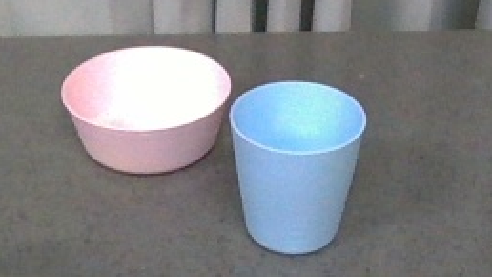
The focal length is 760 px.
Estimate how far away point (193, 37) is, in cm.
72.1
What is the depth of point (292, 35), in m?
0.72
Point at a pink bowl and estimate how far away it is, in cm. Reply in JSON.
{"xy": [145, 106], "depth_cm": 59.5}
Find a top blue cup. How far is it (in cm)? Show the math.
Position in the image: (298, 132)
Edge pixels: (298, 83), (298, 253)
Size in the image = 253 - 83 = 170 px
Physical size: about 10.2 cm
Distance = focal length * physical size / size in the image = 760 * 10.2 / 170 = 45.6 cm
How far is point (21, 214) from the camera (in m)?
0.49
